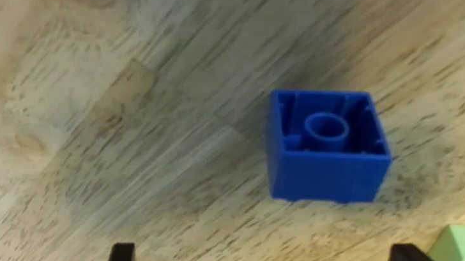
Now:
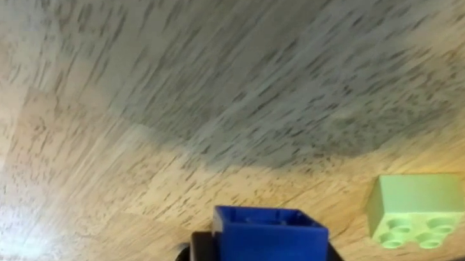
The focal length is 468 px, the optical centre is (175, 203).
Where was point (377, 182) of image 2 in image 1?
[446, 231]
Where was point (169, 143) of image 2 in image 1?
[250, 158]
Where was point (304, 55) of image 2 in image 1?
[439, 59]
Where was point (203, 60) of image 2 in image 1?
[337, 50]
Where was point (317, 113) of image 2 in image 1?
[420, 136]
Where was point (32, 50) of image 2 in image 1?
[160, 9]
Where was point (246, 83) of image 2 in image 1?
[367, 87]
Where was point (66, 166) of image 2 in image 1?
[118, 179]
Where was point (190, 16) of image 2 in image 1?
out of view
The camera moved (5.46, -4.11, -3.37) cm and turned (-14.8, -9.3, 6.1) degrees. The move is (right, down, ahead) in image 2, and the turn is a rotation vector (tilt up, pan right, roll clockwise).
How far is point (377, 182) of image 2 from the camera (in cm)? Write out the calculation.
Match in image 1: (446, 231)
Lens distortion: small
Without the rotation = (446, 231) rotated by (14.8, 9.3, -6.1) degrees = (564, 66)
Shift in x = 564 - 377 = 187 px
Pixels from centre = 564 - 175 = 389 px
Depth = (focal length * move right - pixels from centre * move ahead) / shift = (468 * 5.46 - 389 * (-3.37)) / 187 = (2555.28 - (-1310.93)) / 187 = 3866.21 / 187 = 20.7 cm
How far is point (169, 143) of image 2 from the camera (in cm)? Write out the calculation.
Match in image 1: (250, 158)
Lens distortion: small
Without the rotation = (250, 158) rotated by (14.8, 9.3, -6.1) degrees = (326, 12)
Shift in x = 326 - 169 = 157 px
Pixels from centre = 326 - 175 = 151 px
Depth = (focal length * move right - pixels from centre * move ahead) / shift = (468 * 5.46 - 151 * (-3.37)) / 157 = (2555.28 - (-508.87)) / 157 = 3064.15 / 157 = 19.5 cm
